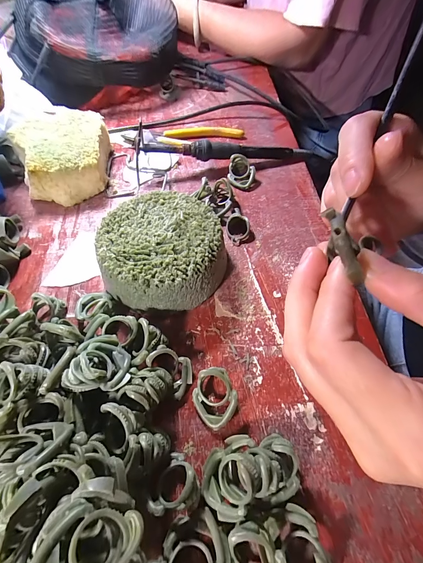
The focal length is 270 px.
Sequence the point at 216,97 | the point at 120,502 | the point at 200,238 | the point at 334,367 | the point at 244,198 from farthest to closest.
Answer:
the point at 216,97, the point at 244,198, the point at 200,238, the point at 120,502, the point at 334,367

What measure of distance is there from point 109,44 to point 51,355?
42.0 centimetres

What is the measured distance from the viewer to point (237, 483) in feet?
0.515

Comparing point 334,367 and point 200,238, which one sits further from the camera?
point 200,238

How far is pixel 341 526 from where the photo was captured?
15.3cm

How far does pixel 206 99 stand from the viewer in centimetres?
41.9

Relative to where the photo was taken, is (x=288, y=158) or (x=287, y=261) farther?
(x=288, y=158)

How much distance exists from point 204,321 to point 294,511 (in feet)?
0.424

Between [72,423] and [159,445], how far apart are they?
0.166 feet

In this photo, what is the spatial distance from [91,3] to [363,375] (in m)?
0.509

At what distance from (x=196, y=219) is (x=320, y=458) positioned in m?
0.191

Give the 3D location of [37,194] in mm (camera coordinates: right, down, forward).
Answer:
(-185, -93, 287)

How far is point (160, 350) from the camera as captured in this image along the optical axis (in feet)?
0.618

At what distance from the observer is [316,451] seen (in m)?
0.173

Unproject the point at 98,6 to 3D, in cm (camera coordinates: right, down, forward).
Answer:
(-14.5, -35.4, 34.7)

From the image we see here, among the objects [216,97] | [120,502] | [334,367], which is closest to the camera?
[334,367]

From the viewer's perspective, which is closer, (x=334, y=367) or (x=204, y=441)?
(x=334, y=367)

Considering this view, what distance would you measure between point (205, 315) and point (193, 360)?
3.8 cm

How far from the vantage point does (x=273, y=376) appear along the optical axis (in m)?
0.198

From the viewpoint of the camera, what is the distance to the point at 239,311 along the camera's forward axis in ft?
0.742

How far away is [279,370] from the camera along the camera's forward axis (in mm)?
200

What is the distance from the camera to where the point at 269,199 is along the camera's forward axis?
0.300 m

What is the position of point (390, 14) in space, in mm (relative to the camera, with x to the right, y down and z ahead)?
(320, -478, 486)
